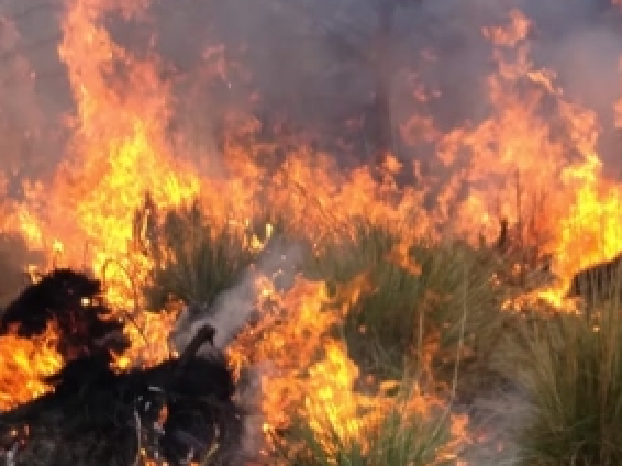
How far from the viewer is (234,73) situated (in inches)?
721

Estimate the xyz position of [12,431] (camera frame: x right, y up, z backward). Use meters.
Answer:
(-1.19, -0.80, -5.30)

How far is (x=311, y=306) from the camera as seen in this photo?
6.48 m

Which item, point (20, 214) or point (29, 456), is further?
point (20, 214)

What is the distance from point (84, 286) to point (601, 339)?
263 centimetres

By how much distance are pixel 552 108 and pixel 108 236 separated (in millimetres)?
4569

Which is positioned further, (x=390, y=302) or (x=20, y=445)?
(x=390, y=302)

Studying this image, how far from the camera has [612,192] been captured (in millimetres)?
9358

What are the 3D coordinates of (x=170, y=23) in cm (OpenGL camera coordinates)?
(-169, 254, -1593)

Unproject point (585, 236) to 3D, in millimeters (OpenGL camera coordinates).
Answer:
(1908, -22, -8869)

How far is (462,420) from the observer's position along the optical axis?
574cm

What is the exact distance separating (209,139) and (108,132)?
509 centimetres

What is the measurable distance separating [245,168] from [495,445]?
8.31 m

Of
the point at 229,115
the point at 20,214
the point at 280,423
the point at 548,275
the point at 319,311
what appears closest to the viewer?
the point at 280,423

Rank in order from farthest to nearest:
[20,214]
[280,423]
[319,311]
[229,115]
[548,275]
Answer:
1. [229,115]
2. [20,214]
3. [548,275]
4. [319,311]
5. [280,423]

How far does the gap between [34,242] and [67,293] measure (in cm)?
358

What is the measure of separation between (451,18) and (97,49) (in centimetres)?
578

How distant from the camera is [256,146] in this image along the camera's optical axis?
15881 mm

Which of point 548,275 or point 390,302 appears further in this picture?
point 548,275

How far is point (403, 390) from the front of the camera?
199 inches

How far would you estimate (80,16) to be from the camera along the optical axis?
1226 cm

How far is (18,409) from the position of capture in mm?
5510

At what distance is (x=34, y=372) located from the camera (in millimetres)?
6200
